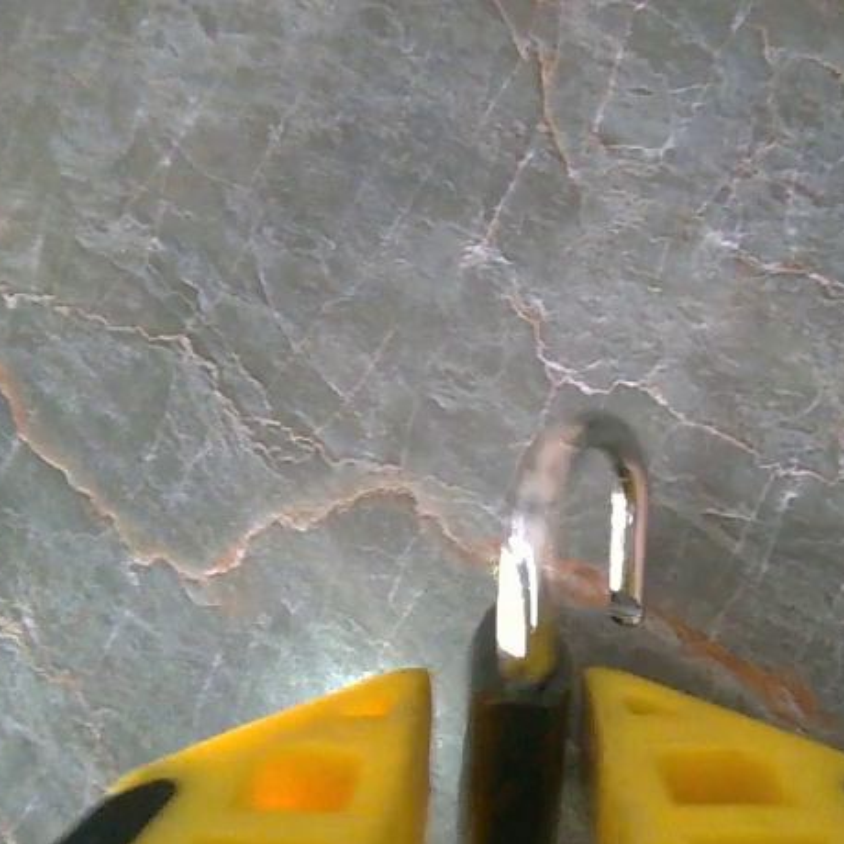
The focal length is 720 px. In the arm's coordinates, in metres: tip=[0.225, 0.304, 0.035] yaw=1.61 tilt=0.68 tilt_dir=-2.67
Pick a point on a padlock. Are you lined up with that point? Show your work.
Padlock: at (516, 753)
Spot straight below the gripper: (511, 704)
Gap right in the picture ≈ 0.004 m
Gap up in the picture ≈ -0.004 m
Picture right, in the arm's axes = (cos(yaw), sin(yaw)) = (cos(1.61), sin(1.61)) = (-0.039, 0.999)
Picture up, in the arm's axes = (-sin(yaw), cos(yaw)) = (-0.999, -0.039)
Move = gap right * picture right + gap up * picture up = 0.004 * (-0.039, 0.999) + (-0.004) * (-0.999, -0.039) = (0.004, 0.004) m
Goal = tip + move = (0.225, 0.304) + (0.004, 0.004) = (0.229, 0.308) m
Length of the move = sqrt(0.004^2 + 0.004^2) = 0.006 m
Lined up (within 0.02 m)? 0.006 < 0.02, so yes
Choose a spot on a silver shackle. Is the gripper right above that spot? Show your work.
Silver shackle: at (628, 533)
Spot straight below the gripper: (511, 704)
Gap right in the picture ≈ 0.014 m
Gap up in the picture ≈ 0.022 m
Picture right, in the arm's axes = (cos(yaw), sin(yaw)) = (cos(1.61), sin(1.61)) = (-0.039, 0.999)
Picture up, in the arm's axes = (-sin(yaw), cos(yaw)) = (-0.999, -0.039)
Move = gap right * picture right + gap up * picture up = 0.014 * (-0.039, 0.999) + 0.022 * (-0.999, -0.039) = (-0.023, 0.013) m
Goal = tip + move = (0.225, 0.304) + (-0.023, 0.013) = (0.202, 0.317) m
Length of the move = sqrt((-0.023)^2 + 0.013^2) = 0.026 m
Lined up (within 0.02 m)? 0.026 >= 0.02, so no
